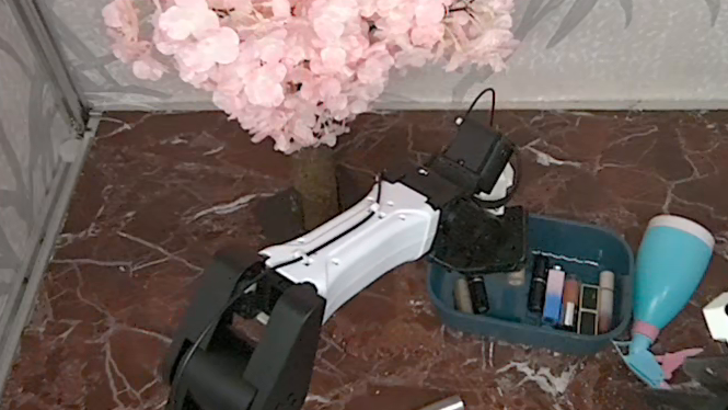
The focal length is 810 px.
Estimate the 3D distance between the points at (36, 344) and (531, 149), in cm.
70.8
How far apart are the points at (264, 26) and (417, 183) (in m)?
0.206
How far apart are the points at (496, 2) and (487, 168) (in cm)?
16.4
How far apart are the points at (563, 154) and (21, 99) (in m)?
0.772
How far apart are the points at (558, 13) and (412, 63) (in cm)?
44.4
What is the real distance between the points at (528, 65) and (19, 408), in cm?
81.5
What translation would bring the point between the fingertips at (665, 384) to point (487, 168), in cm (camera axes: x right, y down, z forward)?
-14.6, -19.0, 11.1
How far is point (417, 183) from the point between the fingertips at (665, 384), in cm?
28.0
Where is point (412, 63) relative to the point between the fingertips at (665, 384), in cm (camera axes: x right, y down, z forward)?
-22.2, -29.1, 7.3
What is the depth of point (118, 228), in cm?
109.6
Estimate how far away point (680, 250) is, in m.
0.991
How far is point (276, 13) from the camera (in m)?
0.619
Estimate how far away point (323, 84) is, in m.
0.739
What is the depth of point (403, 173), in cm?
74.8
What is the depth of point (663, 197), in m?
1.130
